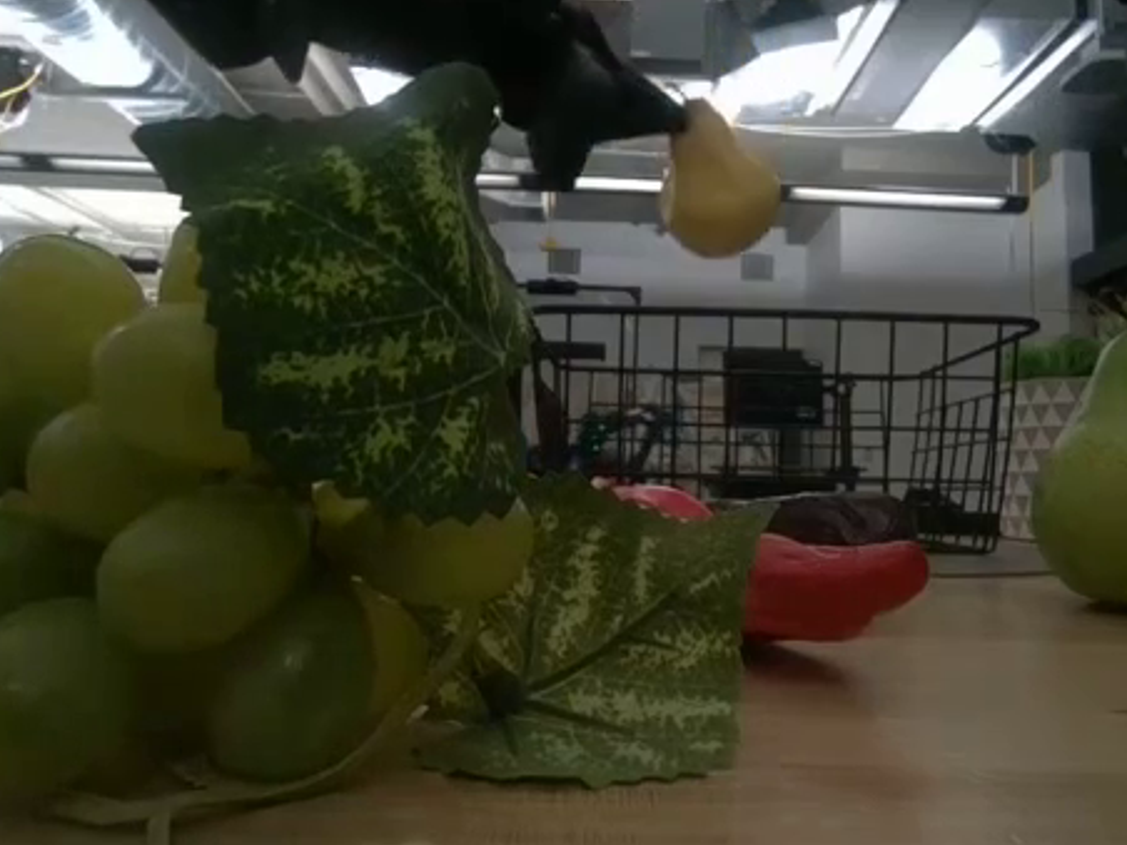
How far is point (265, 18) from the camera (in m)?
0.36
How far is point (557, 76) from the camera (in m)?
0.37
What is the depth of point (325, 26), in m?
0.37
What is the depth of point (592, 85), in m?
0.35
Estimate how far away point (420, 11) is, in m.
0.38
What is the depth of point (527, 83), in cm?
41.0
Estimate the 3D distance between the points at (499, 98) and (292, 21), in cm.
10.3
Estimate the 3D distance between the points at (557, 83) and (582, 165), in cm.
3.8
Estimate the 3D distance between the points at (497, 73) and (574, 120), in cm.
7.0
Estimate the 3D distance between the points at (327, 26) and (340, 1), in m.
0.01
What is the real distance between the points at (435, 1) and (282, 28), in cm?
6.9
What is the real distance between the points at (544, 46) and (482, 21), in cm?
3.3
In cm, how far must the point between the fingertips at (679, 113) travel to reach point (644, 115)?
2.9
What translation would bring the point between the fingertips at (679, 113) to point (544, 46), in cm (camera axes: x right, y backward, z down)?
-7.2, 7.0, -0.9
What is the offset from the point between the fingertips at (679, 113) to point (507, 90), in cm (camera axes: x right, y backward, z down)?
-9.2, 6.1, 1.0
